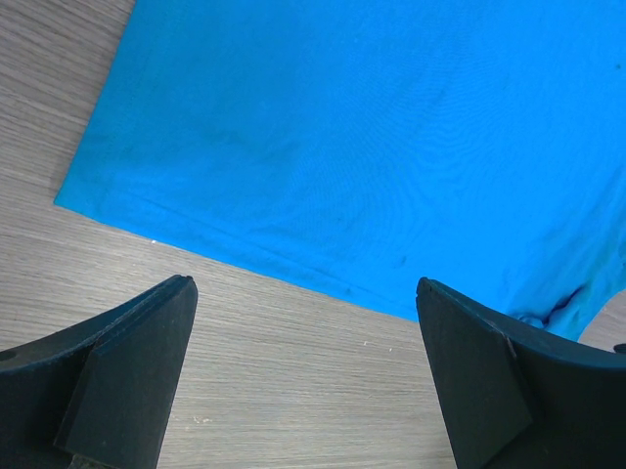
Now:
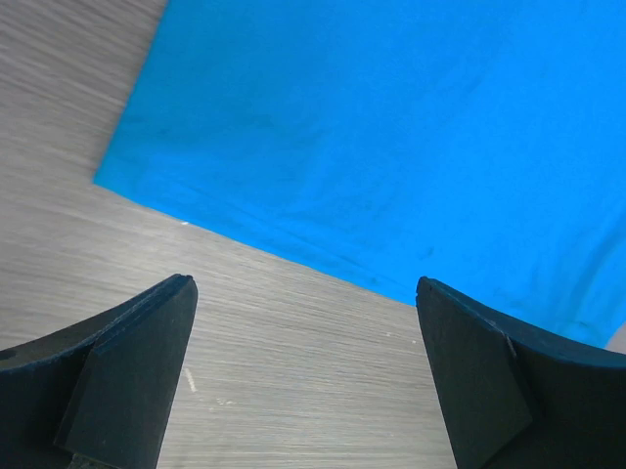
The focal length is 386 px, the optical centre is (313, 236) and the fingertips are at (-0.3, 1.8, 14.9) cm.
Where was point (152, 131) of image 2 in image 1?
[116, 149]
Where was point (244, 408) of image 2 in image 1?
[221, 425]
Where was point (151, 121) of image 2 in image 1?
[114, 140]
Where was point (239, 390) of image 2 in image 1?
[215, 407]
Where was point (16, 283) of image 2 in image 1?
out of view
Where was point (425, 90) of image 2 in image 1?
[392, 103]
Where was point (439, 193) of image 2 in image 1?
[410, 203]
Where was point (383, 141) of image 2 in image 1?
[353, 154]
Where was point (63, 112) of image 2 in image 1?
[20, 133]
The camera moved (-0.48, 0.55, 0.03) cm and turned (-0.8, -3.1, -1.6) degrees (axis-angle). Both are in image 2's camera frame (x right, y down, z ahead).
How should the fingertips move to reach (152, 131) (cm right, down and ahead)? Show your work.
In image 1: (116, 149)
Lens distortion: small
With the camera's turn undone = (116, 149) rotated by (0.8, 3.1, 1.6) degrees = (144, 141)
Parallax in y = 141 - 131 = 10 px
Pixels from centre = 141 - 236 = -95 px
Depth = (focal length × move down - pixels from centre × move ahead) / parallax = (386 × 0.55 - (-95) × 0.03) / 10 = (212.3 - (-2.85)) / 10 = 215.15 / 10 = 21.5 cm
Right of the camera = (x - centre x) × depth / focal length = (152 - 313) × 21.5 / 386 = -9.0 cm
Down from the camera = (y - centre y) × depth / focal length = (131 - 236) × 21.5 / 386 = -5.8 cm
Offset = (right, down, depth) - fingertips = (-9.0, -5.8, 21.5) - (-0.3, 1.8, 14.9) = (-8.7, -7.6, 6.6) cm
Between the fingers? no
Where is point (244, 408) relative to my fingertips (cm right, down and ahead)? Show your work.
In image 1: (221, 425)
Lens distortion: small
With the camera's turn undone = (221, 425) rotated by (0.8, 3.1, 1.6) degrees = (238, 414)
Parallax in x = 238 - 244 = -6 px, too small to triangulate
Estimated depth ≈ 31.4 cm
Right of the camera ≈ -5.7 cm
Down from the camera ≈ 14.2 cm
Offset = (right, down, depth) - fingertips = (-5.7, 14.2, 31.4) - (-0.3, 1.8, 14.9) = (-5.4, 12.4, 16.5) cm
Between the fingers? no
